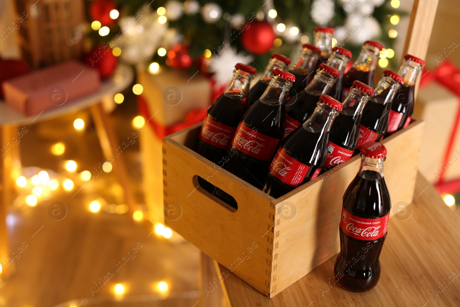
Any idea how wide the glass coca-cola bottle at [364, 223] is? 60 mm
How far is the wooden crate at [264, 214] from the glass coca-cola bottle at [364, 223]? 133 mm
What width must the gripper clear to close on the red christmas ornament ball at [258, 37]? 75 mm
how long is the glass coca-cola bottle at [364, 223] 195 mm
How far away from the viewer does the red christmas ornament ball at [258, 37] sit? 1347 mm
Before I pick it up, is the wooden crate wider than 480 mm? no
